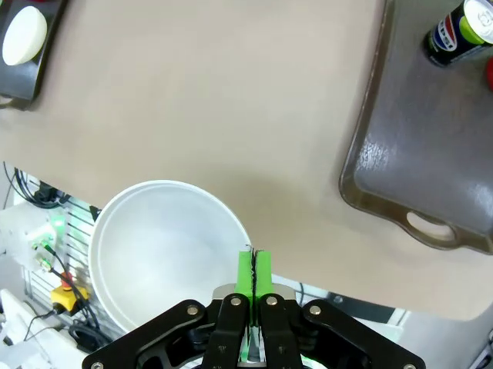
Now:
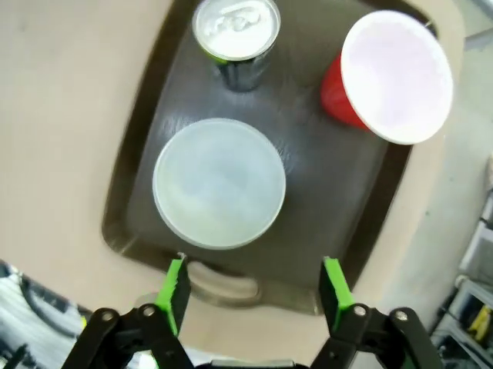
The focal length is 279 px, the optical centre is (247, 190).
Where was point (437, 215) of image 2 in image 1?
out of view
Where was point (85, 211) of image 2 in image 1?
[305, 168]
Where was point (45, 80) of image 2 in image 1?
[251, 39]
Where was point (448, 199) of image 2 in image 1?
out of view
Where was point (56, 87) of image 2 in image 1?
[268, 46]
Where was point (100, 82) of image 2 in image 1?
[322, 46]
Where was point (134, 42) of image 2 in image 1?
[350, 16]
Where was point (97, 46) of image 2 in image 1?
[312, 14]
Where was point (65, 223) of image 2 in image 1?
[279, 182]
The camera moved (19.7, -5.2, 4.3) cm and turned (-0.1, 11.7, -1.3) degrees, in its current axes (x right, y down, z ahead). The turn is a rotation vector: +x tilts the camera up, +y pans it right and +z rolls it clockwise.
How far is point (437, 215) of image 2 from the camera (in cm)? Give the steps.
In image 1: out of view, so can't triangulate
Depth ≈ 128.2 cm
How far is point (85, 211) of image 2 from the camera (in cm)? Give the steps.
In image 1: (305, 168)
Lens distortion: too large to triangulate
Depth ≈ 29.6 cm
